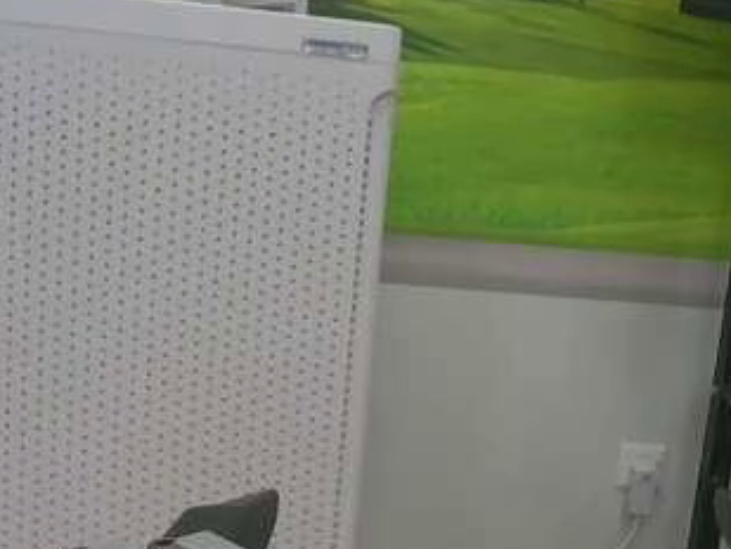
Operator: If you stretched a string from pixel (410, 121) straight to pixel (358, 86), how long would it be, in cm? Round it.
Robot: Roughly 53 centimetres.
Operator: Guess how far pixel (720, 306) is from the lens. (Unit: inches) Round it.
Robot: Approximately 63 inches.
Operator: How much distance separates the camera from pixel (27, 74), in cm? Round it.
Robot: 103 centimetres.
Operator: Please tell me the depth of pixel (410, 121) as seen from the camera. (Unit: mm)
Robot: It's roughly 1550 millimetres from the lens.
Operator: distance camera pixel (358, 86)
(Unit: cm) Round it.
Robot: Depth: 103 centimetres.
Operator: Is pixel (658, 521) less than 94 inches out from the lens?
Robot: Yes
